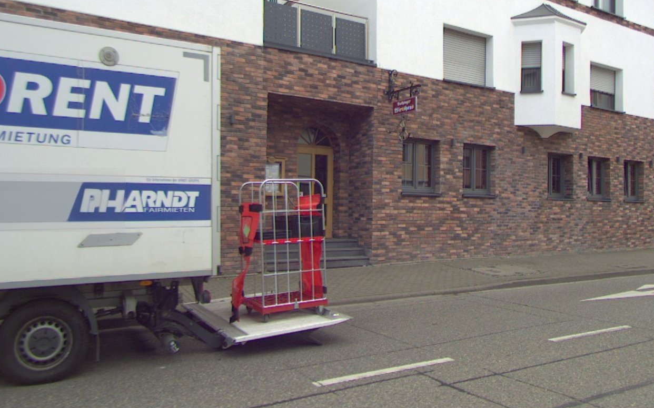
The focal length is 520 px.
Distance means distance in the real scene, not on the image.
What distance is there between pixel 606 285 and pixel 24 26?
32.0ft

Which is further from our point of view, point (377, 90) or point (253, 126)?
point (377, 90)

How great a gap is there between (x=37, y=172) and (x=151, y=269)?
123cm

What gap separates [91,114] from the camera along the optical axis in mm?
4511

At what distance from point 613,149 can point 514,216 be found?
5083 millimetres

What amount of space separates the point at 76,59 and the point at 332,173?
27.1ft

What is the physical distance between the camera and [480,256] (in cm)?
1236

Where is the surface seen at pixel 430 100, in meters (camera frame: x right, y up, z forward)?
(2.51, 2.39, 12.36)

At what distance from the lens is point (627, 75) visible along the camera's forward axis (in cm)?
1669

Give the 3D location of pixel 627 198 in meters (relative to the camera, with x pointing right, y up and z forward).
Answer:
(9.86, 0.18, 16.77)

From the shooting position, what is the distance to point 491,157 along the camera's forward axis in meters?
13.5

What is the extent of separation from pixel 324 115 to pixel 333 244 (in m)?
2.91

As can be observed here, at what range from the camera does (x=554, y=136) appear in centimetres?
1482

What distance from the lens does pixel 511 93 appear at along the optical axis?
13.8 metres

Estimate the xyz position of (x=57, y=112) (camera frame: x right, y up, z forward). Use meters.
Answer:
(-2.26, 0.74, 4.38)

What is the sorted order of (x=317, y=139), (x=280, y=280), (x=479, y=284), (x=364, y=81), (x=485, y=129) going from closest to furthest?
(x=280, y=280)
(x=479, y=284)
(x=364, y=81)
(x=317, y=139)
(x=485, y=129)

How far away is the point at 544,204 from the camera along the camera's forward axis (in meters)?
14.6

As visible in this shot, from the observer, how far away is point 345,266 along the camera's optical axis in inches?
422

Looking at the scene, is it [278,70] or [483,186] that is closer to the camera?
[278,70]

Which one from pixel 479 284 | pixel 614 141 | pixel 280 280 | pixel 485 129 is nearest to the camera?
pixel 280 280

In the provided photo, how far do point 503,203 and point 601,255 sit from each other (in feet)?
9.57

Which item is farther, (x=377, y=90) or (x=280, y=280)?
(x=377, y=90)

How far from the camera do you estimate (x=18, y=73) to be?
4.24m
